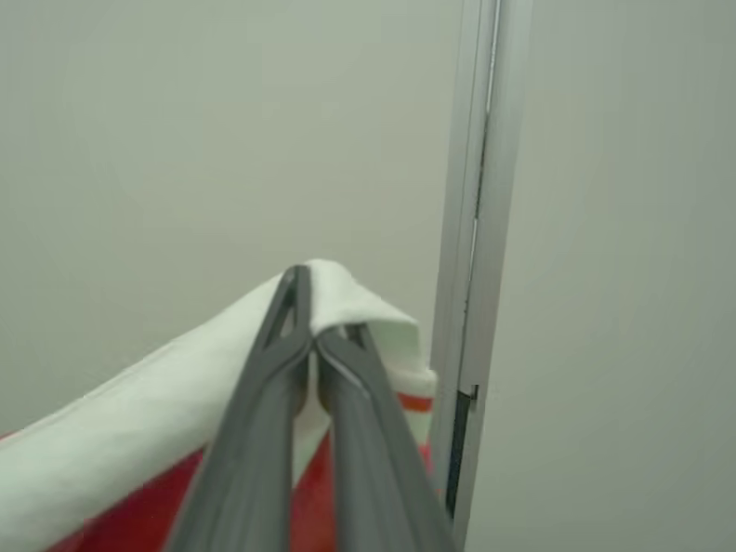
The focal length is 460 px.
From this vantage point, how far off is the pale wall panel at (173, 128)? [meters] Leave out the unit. 0.646
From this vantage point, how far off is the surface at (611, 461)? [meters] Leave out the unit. 0.576
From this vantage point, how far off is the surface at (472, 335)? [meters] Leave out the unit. 0.598
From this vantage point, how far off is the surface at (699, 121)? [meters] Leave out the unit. 0.514
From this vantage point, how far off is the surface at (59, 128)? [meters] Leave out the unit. 0.684
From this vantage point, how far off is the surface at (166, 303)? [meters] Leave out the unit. 0.683
